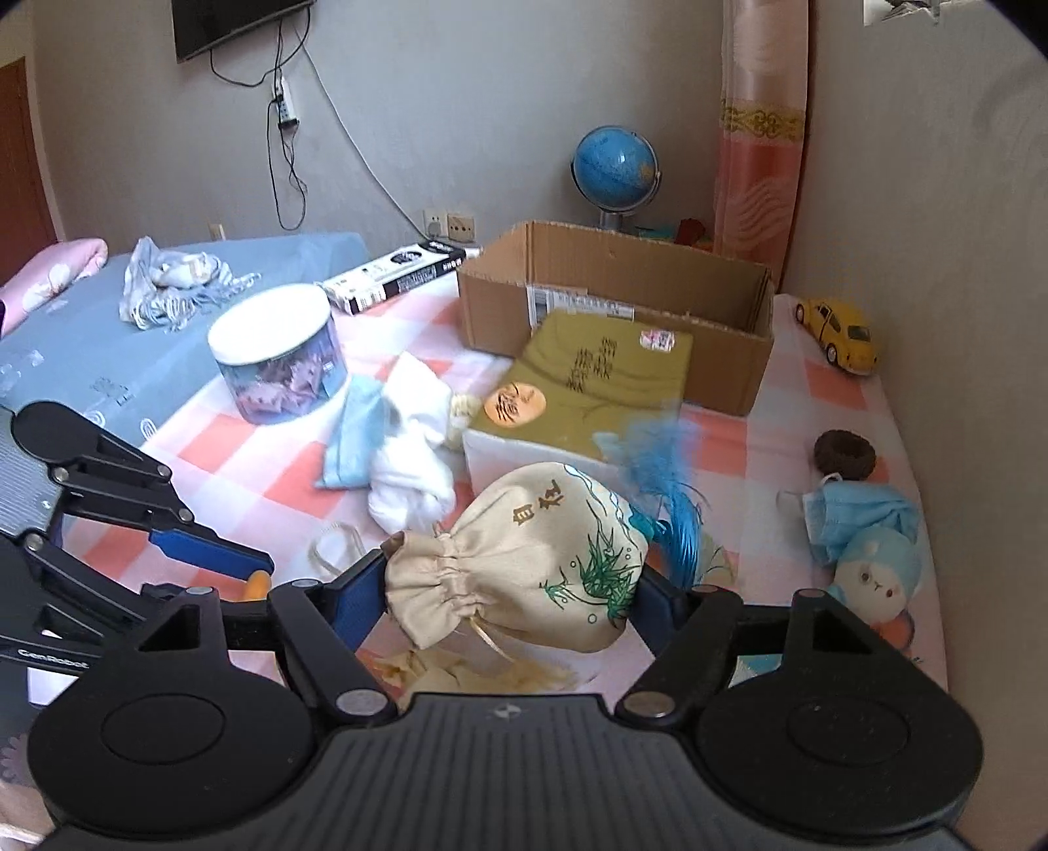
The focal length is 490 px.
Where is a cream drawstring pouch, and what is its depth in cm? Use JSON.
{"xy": [543, 560], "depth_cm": 13.0}
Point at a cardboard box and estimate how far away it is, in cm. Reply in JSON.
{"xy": [536, 267], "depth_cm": 44.6}
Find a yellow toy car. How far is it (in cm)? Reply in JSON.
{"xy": [835, 323], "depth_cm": 35.5}
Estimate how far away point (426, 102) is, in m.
1.129
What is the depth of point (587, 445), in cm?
21.2
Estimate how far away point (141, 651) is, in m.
0.058
